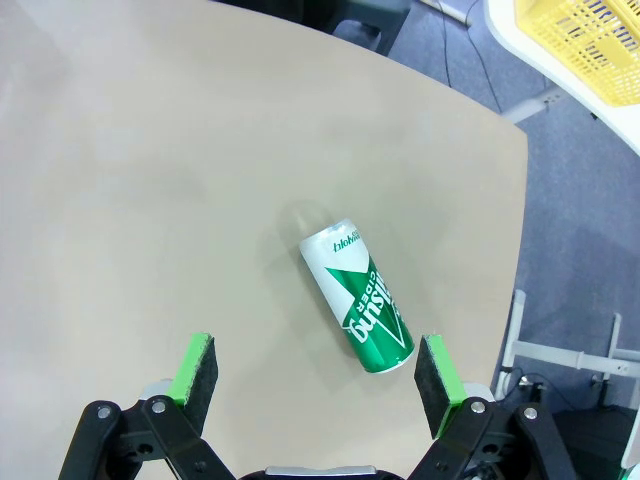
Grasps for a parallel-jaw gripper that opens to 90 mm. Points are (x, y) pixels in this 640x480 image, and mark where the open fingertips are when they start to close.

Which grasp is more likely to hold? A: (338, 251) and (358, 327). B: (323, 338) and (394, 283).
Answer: B

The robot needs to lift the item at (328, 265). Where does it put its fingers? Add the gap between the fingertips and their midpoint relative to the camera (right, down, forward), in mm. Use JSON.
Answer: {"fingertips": [[319, 336], [389, 272]], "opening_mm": 88, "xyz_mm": [31, 49, 320]}

